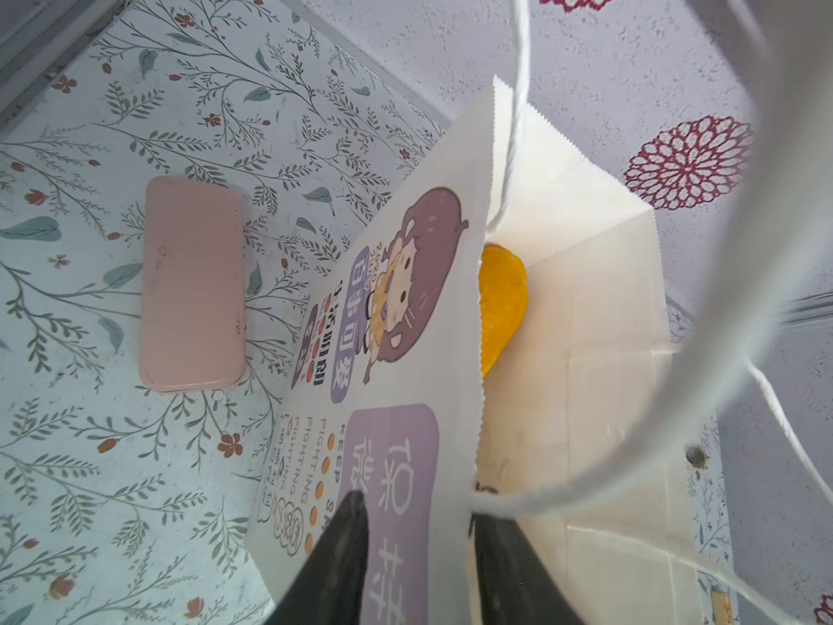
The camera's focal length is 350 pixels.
Q: Check whether the end effector's approach axis comes within 0.9 cm of the paper bag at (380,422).
A: No
Q: Advance the TCP 10 cm along its approach direction: would it remain short of the pink case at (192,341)?
A: Yes
Q: Along the approach direction, how far must the gripper still advance to reach the paper bag, in cm?
A: Around 4.7 cm
Q: How far to the side of the end effector does the pink case lie, in cm?
A: 17.6 cm to the left
